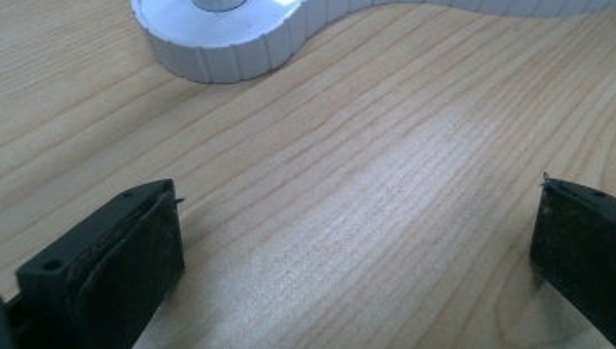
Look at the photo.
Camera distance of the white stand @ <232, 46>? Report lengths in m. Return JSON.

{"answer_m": 0.110}

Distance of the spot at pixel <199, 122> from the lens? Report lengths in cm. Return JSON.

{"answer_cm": 11.5}

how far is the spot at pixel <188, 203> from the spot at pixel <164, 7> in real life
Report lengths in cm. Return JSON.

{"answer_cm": 6.6}

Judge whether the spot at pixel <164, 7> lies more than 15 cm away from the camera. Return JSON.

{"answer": false}

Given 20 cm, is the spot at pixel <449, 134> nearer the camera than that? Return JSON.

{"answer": true}

